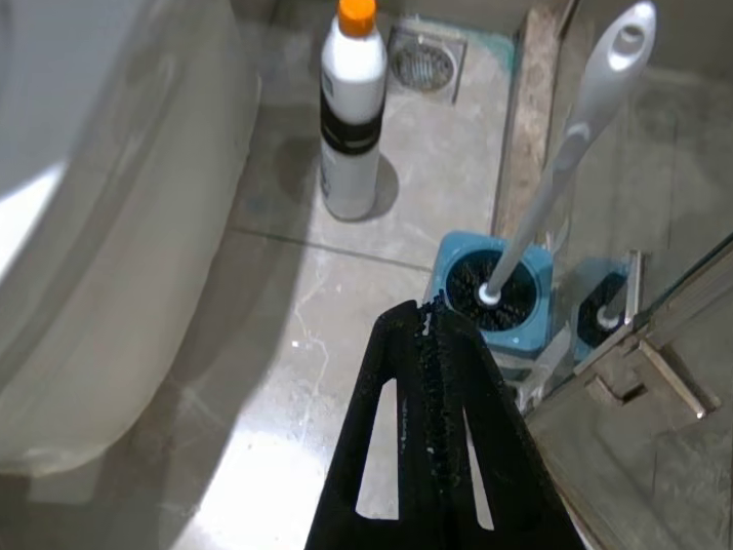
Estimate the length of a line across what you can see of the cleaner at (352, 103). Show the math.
Real size ~ 5.8 cm
Edges: (320, 103), (384, 103)
Size in the image = 384 - 320 = 64 px
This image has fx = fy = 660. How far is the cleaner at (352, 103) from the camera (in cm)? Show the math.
Depth = focal length * real size / size in the image = 660 * 5.8 / 64 = 59.8 cm
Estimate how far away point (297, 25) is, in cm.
81.5
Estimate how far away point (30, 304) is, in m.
0.333
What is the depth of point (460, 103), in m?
0.807
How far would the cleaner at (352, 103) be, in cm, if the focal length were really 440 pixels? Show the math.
Depth = focal length * real size / size in the image = 440 * 5.8 / 64 = 39.9 cm
